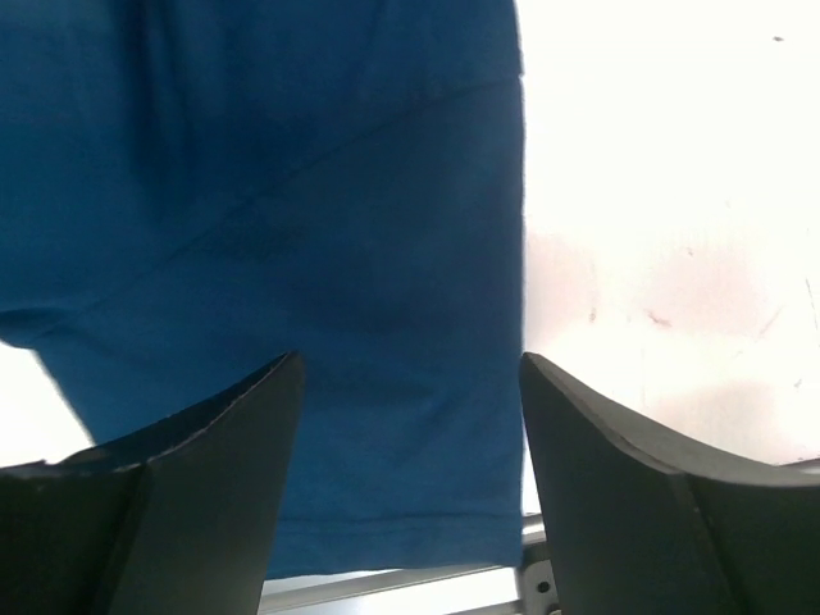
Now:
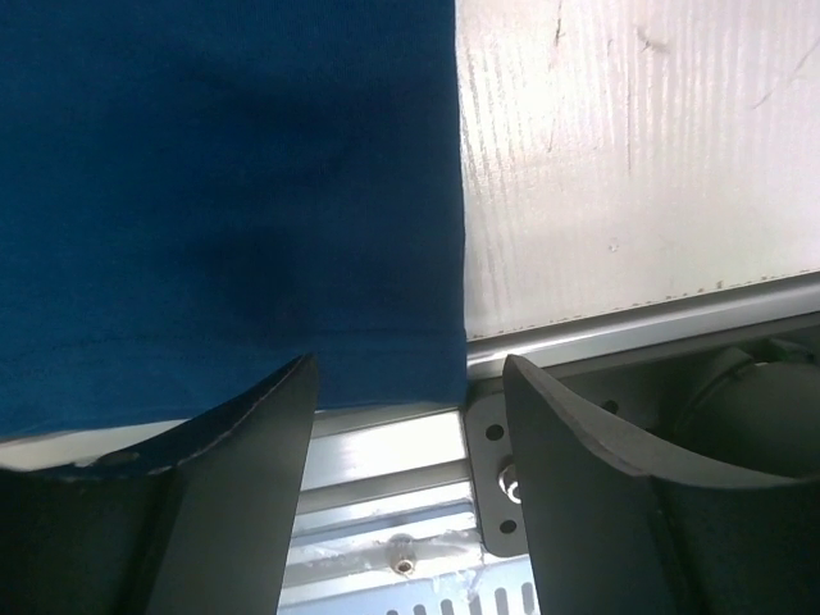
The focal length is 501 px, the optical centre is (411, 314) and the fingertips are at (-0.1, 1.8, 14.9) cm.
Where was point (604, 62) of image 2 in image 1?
[625, 333]
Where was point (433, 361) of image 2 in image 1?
[494, 535]
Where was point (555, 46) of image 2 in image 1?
[591, 324]
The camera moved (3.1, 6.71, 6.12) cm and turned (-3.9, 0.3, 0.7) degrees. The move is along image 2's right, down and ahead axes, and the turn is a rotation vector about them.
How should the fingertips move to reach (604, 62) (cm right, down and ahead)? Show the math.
Match in image 1: (625, 333)
Lens distortion: small
With the camera's turn undone = (625, 333) rotated by (3.9, -0.3, -0.7) degrees = (622, 296)
Disparity in y = 296 - 62 = 234 px
Pixels from centre = 296 - 314 = -18 px
Depth = (focal length * move down - pixels from centre * move ahead) / disparity = (501 * 6.71 - (-18) * 6.12) / 234 = (3361.71 - (-110.16)) / 234 = 3471.87 / 234 = 14.8 cm
Right of the camera = (x - centre x) * depth / focal length = (604 - 411) * 14.8 / 501 = 5.7 cm
Down from the camera = (y - centre y) * depth / focal length = (62 - 314) * 14.8 / 501 = -7.4 cm
From the fingertips = (right, down, depth) - fingertips = (5.7, -7.4, 14.8) - (-0.1, 1.8, 14.9) = (5.8, -9.2, -0.1) cm
Is that point where the fingertips would close? no
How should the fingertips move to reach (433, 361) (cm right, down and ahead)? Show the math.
Match in image 1: (494, 535)
Lens distortion: small
With the camera's turn undone = (494, 535) rotated by (3.9, -0.3, -0.7) degrees = (492, 494)
Disparity in y = 494 - 361 = 133 px
Pixels from centre = 494 - 314 = 180 px
Depth = (focal length * move down - pixels from centre * move ahead) / disparity = (501 * 6.71 - 180 * 6.12) / 133 = (3361.71 - 1101.6) / 133 = 2260.11 / 133 = 17.0 cm
Right of the camera = (x - centre x) * depth / focal length = (433 - 411) * 17.0 / 501 = 0.7 cm
Down from the camera = (y - centre y) * depth / focal length = (361 - 314) * 17.0 / 501 = 1.6 cm
From the fingertips = (right, down, depth) - fingertips = (0.7, 1.6, 17.0) - (-0.1, 1.8, 14.9) = (0.8, -0.2, 2.1) cm
Is that point where the fingertips would close? maybe
